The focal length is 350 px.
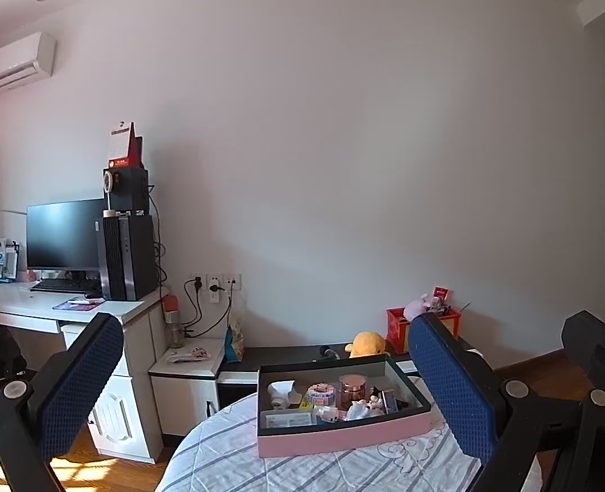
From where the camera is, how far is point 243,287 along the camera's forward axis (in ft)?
5.527

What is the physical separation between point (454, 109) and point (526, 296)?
117.8 cm

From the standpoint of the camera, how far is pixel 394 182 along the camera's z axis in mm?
1684

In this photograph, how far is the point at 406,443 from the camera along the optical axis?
18.85 inches

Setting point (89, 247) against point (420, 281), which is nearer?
point (89, 247)

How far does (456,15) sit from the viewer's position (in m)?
1.624

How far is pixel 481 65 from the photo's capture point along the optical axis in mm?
1660

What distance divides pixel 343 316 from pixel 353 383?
111.9cm

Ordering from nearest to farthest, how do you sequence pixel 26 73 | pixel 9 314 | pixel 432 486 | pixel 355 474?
pixel 432 486 < pixel 355 474 < pixel 9 314 < pixel 26 73

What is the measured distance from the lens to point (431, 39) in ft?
5.368

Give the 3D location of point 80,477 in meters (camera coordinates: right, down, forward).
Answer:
(-0.901, 1.038, 1.006)

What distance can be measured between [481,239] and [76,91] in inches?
98.05

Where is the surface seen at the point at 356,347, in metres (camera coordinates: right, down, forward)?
(0.243, 0.443, 1.461)

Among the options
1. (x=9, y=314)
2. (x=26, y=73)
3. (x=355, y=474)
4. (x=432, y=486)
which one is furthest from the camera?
(x=26, y=73)

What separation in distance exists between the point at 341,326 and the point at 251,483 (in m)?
1.347

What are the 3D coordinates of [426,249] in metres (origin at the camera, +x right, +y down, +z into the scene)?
(0.644, 0.027, 1.716)

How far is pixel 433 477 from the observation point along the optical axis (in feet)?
1.267

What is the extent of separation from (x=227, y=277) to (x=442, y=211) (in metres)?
1.159

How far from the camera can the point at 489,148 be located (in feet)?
5.569

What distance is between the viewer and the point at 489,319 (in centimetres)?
176.6

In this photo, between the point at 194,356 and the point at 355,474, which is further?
the point at 194,356

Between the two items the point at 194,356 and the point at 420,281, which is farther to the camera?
the point at 420,281

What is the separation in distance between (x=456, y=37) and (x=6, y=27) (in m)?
3.129
